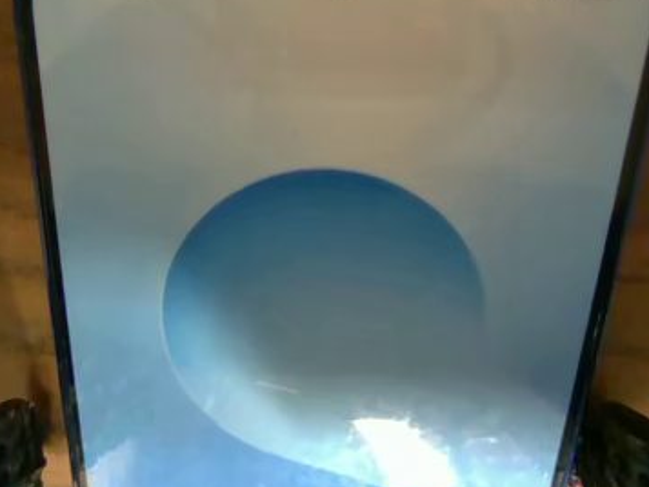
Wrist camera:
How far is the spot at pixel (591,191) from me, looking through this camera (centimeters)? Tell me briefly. The depth is 7.5 centimetres.
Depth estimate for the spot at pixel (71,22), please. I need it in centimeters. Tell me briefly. About 6.6 centimetres from the camera.
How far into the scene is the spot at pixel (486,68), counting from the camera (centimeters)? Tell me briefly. 6.9 centimetres or so.
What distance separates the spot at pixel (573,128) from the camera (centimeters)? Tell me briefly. Roughly 7.1 centimetres from the viewpoint.
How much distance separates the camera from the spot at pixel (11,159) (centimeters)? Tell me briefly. About 8.0 centimetres.
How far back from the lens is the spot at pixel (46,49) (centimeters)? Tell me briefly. 6.7 centimetres or so.
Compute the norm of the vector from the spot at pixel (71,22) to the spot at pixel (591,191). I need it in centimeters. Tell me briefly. The distance is about 6.6 centimetres.
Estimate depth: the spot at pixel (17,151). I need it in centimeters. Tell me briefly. That's 8.0 centimetres.
